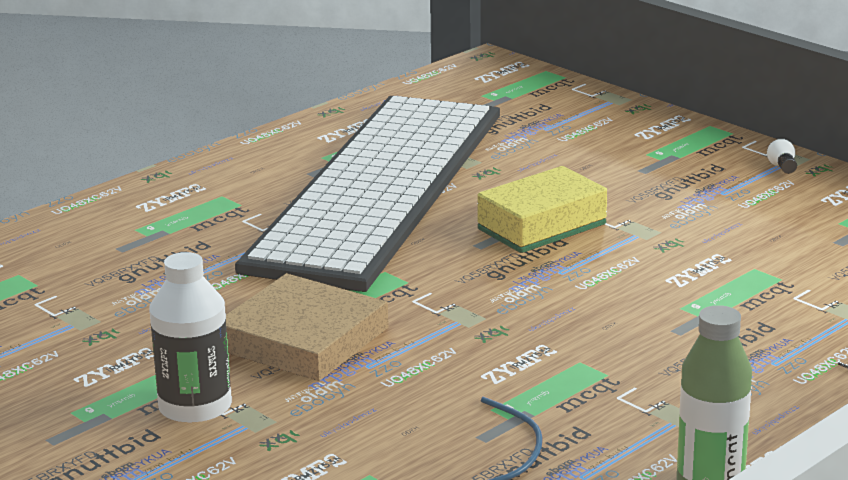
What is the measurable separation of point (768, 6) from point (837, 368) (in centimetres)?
319.5

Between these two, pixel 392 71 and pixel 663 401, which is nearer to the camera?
pixel 663 401

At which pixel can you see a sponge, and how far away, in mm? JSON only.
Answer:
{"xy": [542, 209], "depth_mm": 1790}

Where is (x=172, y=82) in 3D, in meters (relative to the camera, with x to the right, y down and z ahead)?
(-0.607, -0.380, 4.570)

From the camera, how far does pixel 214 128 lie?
4307 mm

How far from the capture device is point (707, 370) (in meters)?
1.37

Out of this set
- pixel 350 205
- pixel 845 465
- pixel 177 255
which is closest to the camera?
pixel 845 465

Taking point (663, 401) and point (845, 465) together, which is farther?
point (663, 401)

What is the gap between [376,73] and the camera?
15.094 feet

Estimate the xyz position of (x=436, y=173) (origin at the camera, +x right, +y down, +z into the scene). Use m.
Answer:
(0.013, -0.068, 1.923)

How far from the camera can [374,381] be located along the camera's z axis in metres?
1.58

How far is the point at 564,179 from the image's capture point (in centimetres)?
184.9

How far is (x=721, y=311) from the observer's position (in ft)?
4.52

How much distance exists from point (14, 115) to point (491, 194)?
278.2 centimetres

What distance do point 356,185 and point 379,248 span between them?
0.14m

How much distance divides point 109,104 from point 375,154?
2586mm

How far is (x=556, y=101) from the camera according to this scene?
213.5 centimetres

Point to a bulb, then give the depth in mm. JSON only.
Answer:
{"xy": [782, 155], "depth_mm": 1937}

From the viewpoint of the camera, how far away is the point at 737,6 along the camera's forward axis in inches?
184.38
